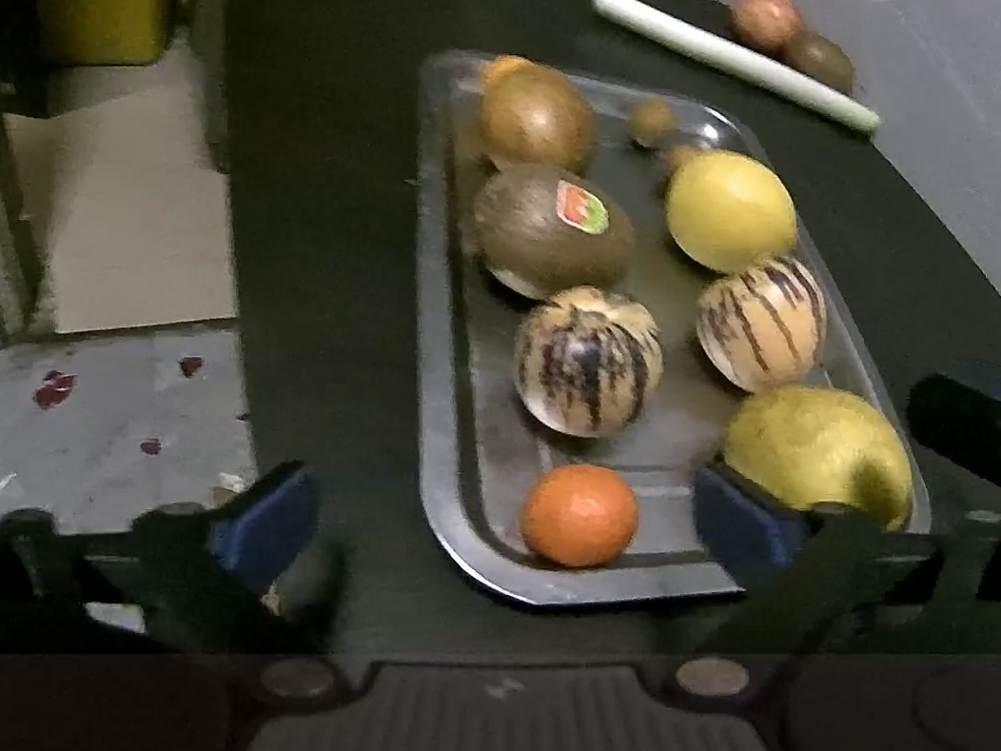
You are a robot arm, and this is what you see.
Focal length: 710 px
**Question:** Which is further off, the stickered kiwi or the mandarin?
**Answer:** the stickered kiwi

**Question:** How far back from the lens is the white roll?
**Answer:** ~0.496 m

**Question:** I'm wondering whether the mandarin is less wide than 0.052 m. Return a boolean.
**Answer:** true

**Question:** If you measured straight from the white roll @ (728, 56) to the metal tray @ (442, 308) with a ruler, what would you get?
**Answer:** ~0.363 m

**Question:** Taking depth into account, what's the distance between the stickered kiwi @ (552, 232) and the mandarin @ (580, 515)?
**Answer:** ~0.106 m

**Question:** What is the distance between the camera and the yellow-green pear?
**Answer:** ~0.209 m

